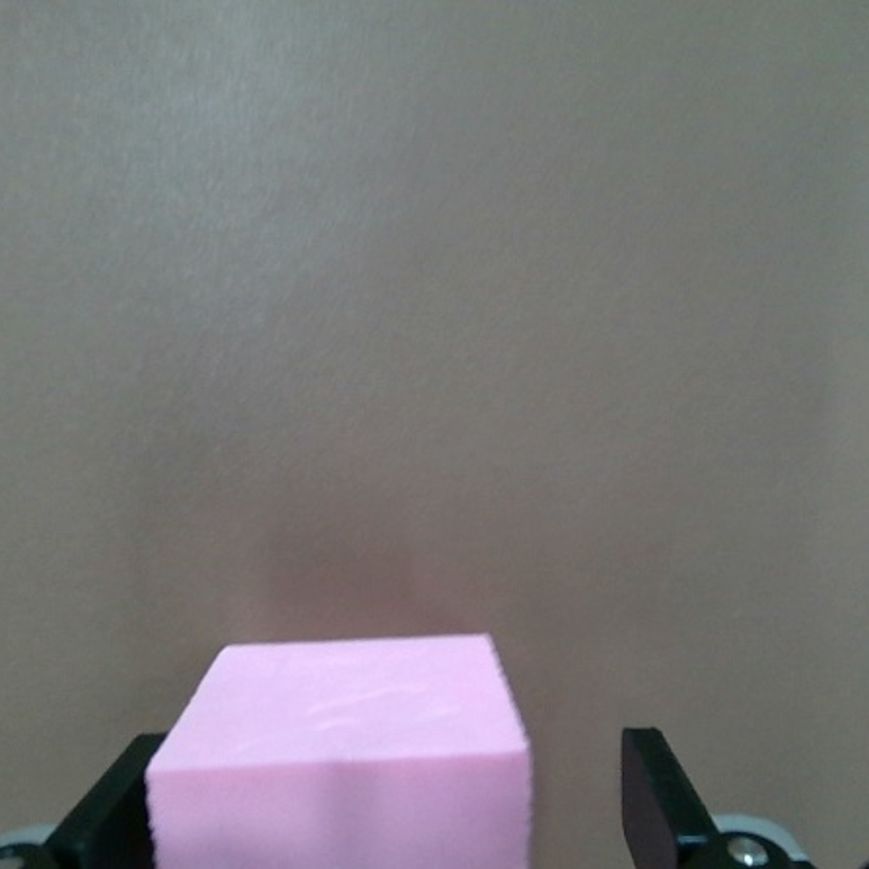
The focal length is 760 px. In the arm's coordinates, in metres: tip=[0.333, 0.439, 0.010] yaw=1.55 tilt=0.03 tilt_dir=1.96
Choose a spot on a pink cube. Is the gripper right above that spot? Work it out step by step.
Pink cube: at (339, 786)
Where the gripper would land: (400, 743)
Gap right in the picture ~ -0.007 m
Gap up in the picture ~ 0.016 m, ignoring height (the point only appears below the landing spot because of the viewpoint)
Picture right, in the arm's axes = (cos(yaw), sin(yaw)) = (cos(1.55), sin(1.55)) = (0.021, 1.000)
Picture up, in the arm's axes = (-sin(yaw), cos(yaw)) = (-1.000, 0.021)
Move = gap right * picture right + gap up * picture up = -0.007 * (0.021, 1.000) + 0.016 * (-1.000, 0.021) = (-0.016, -0.007) m
New position = tip + move = (0.333, 0.439) + (-0.016, -0.007) = (0.317, 0.432) m
Length of the move = sqrt((-0.016)**2 + (-0.007)**2) = 0.017 m
Lined up (within 0.02 m)? 0.017 < 0.02, so yes
